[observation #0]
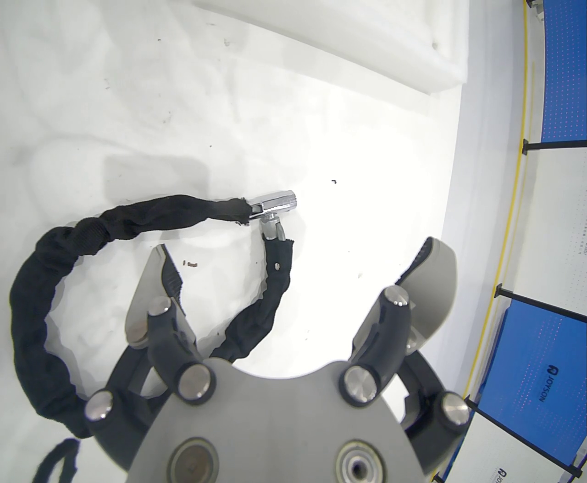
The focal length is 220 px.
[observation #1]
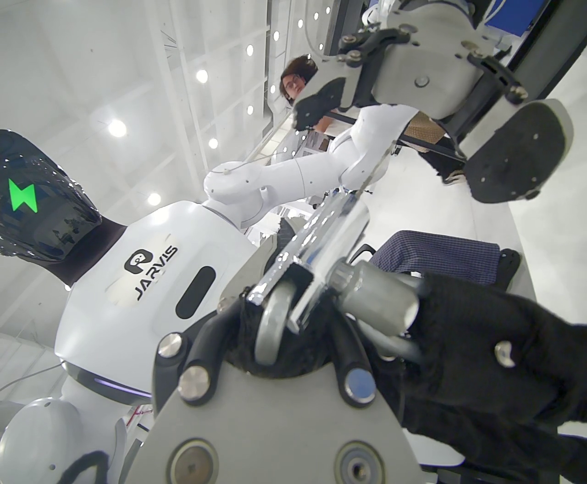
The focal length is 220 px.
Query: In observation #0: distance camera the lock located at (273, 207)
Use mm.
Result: 198
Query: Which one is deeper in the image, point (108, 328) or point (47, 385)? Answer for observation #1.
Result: point (47, 385)
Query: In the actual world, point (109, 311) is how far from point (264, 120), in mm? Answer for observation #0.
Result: 202
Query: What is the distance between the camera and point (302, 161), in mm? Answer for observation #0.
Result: 216
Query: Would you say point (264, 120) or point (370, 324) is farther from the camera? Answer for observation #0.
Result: point (264, 120)
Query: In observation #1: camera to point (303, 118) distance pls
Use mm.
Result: 129
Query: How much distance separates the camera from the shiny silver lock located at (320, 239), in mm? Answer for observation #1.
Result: 88
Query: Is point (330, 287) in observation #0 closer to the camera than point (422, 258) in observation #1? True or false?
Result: True
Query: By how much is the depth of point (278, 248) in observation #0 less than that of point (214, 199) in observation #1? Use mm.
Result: 236
